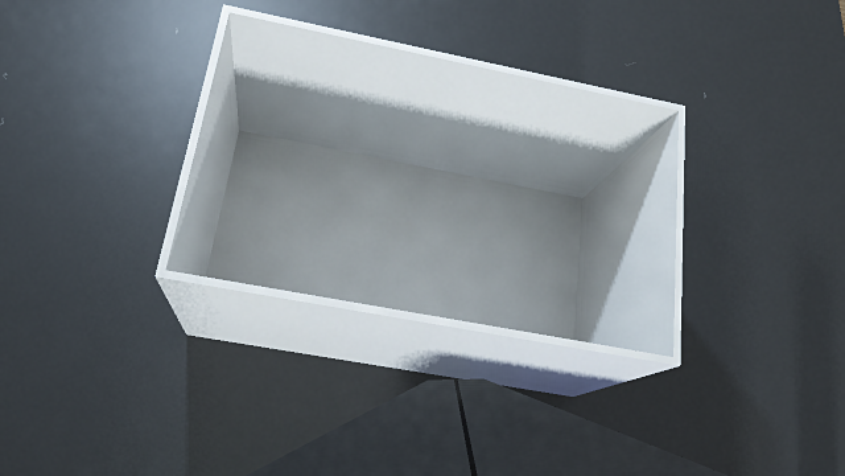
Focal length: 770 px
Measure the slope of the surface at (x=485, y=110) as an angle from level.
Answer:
around 90°
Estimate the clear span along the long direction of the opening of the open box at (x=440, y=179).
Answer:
around 218 millimetres
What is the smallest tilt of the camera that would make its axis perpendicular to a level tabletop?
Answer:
around 21°
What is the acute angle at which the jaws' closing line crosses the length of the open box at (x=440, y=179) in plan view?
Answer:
around 9°
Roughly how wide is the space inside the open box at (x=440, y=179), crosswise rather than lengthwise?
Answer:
around 122 millimetres
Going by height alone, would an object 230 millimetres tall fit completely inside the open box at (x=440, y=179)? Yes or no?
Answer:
no
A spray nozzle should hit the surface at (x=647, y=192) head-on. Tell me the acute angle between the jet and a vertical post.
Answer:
around 90°
